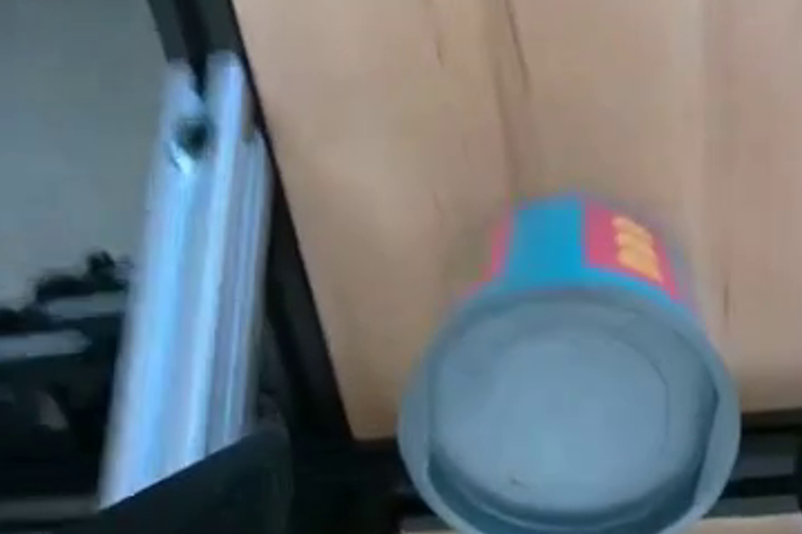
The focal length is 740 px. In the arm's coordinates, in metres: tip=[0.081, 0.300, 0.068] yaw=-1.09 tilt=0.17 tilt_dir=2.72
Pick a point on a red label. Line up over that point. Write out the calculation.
Red label: at (635, 249)
Where the gripper would land: (566, 359)
Offset right in the image ~ 0.011 m
Offset up in the image ~ 0.015 m
Image right, in the arm's axes = (cos(yaw), sin(yaw)) = (cos(-1.09), sin(-1.09)) = (0.462, -0.887)
Image up, in the arm's axes = (-sin(yaw), cos(yaw)) = (0.887, 0.462)
Move = offset right * image right + offset up * image up = 0.011 * (0.462, -0.887) + 0.015 * (0.887, 0.462) = (0.018, -0.003) m
Goal = tip + move = (0.081, 0.300) + (0.018, -0.003) = (0.099, 0.297) m
Length of the move = sqrt(0.018**2 + (-0.003)**2) = 0.018 m
Already lined up (within 0.02 m)? 0.018 < 0.02, so yes
